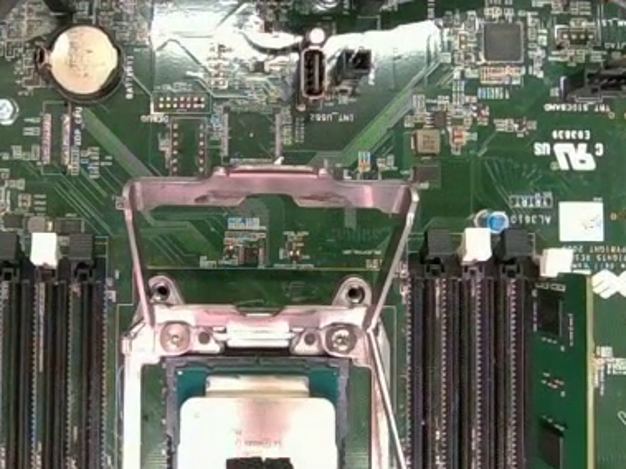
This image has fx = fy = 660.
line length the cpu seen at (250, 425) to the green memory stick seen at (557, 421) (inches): 3.1
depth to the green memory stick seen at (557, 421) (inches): 7.1
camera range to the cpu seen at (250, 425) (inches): 7.1
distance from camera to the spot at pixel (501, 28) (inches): 7.9
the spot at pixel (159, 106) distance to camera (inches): 7.3
